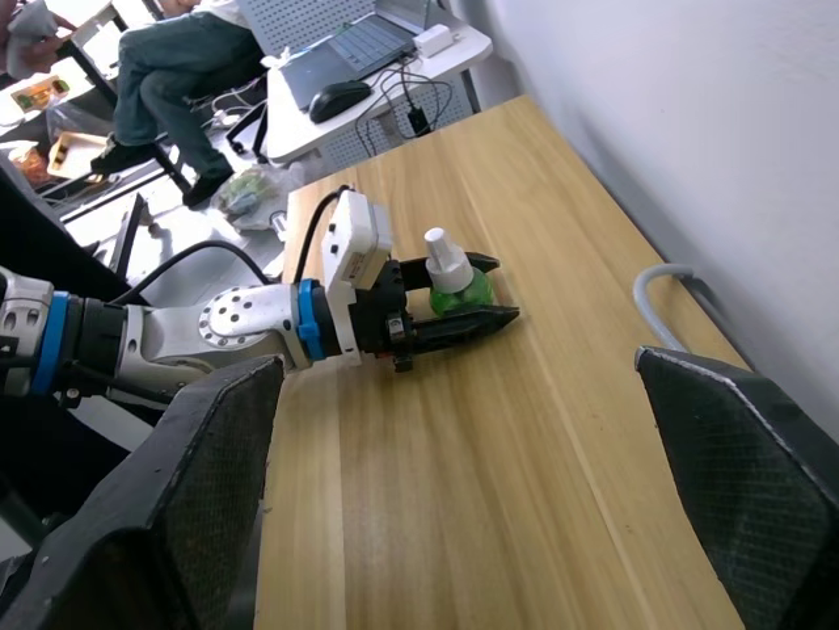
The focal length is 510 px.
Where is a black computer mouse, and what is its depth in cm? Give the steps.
Position in the image: (338, 95)
Opposite edges: (308, 112), (366, 84)
Span in pixels = sqrt((366 - 308)^2 + (112 - 84)^2) = 64 px
Actual span ≈ 10.6 cm
Depth = focal length * actual span / span in pixels = 510 * 10.6 / 64 = 84.5 cm
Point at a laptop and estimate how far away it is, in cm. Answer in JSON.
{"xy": [361, 46], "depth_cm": 98.0}
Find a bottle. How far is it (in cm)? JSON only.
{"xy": [451, 280], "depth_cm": 35.5}
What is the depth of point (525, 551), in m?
0.263
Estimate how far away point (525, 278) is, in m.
0.392
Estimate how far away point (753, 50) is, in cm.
25.9
